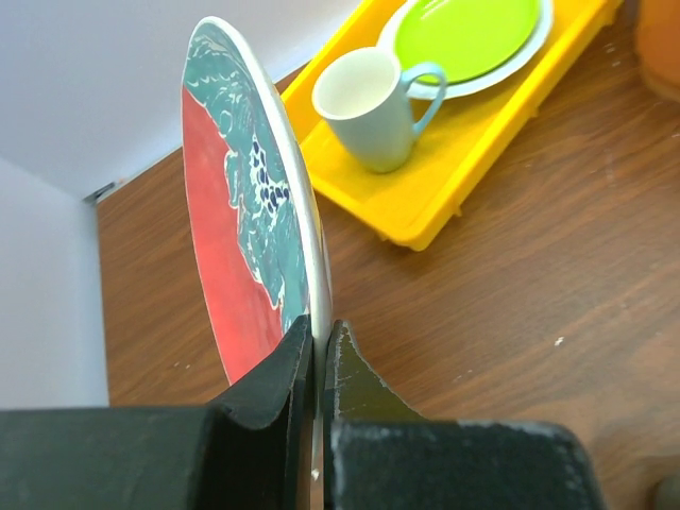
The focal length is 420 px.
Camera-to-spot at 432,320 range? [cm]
Approx. 36.9 cm
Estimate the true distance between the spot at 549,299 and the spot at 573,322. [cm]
Approx. 2.5 cm
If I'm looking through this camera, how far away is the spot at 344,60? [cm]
Approx. 38.6 cm
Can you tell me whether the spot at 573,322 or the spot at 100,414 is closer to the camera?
The spot at 100,414
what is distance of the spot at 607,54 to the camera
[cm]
Approx. 40.4 cm
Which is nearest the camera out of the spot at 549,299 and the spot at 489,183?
The spot at 549,299
